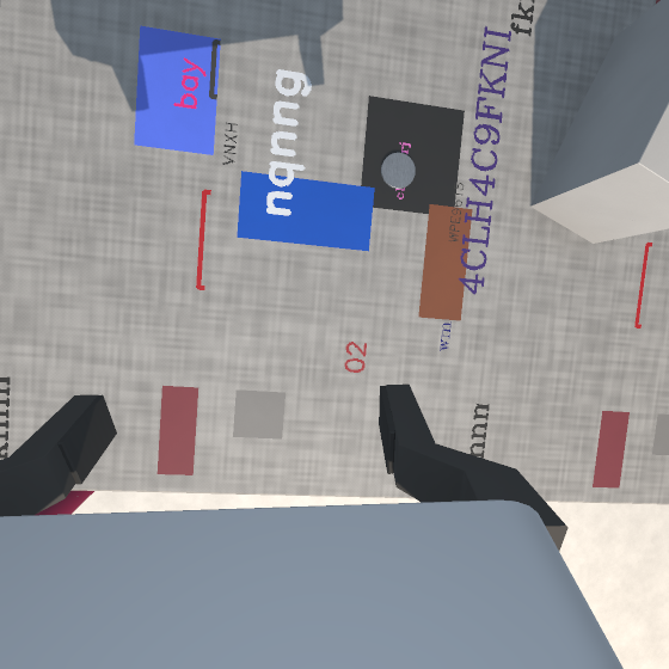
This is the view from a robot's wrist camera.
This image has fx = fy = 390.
1. Tell me how far into the scene the coin at (398, 170) sits, measured from the camera. Give it in m.
About 0.270 m
2. Tell me how far into the scene pixel (34, 404) sits, measured from the camera. Give it in m.
About 0.254 m
3. Tell me how far into the scene pixel (547, 133) sits, measured from the camera. Give it in m.
About 0.283 m
4. Tell me how far into the scene pixel (276, 423) sits, measured from the camera. Give it in m.
About 0.274 m
5. Tell me how far into the scene pixel (176, 288) sits, measured from the camera. Give it in m.
About 0.260 m
6. Tell me how far into the scene pixel (354, 231) sits, measured from the camera. Give it in m.
About 0.271 m
